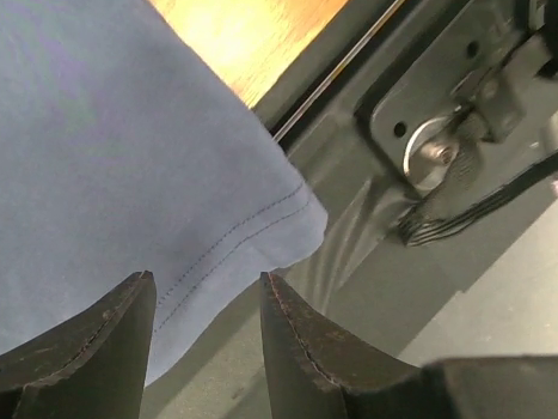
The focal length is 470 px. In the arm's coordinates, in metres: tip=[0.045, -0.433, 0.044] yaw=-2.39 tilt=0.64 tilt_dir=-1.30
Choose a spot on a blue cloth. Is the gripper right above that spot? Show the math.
Blue cloth: pixel (38, 151)
Spot straight below the gripper: (184, 251)
Error right in the picture ≈ -0.046 m
Error up in the picture ≈ 0.040 m
Picture right, in the arm's axes = (cos(yaw), sin(yaw)) = (cos(-2.39), sin(-2.39)) = (-0.731, -0.683)
Picture up, in the arm's axes = (-sin(yaw), cos(yaw)) = (0.683, -0.731)
Move = error right × picture right + error up × picture up = -0.046 × (-0.731, -0.683) + 0.040 × (0.683, -0.731) = (0.061, 0.002) m
Target = tip + move = (0.045, -0.433) + (0.061, 0.002) = (0.106, -0.431) m
Distance to move = √(0.061² + 0.002²) = 0.061 m
Lined up (within 0.02 m)? 0.061 ≥ 0.02, so no
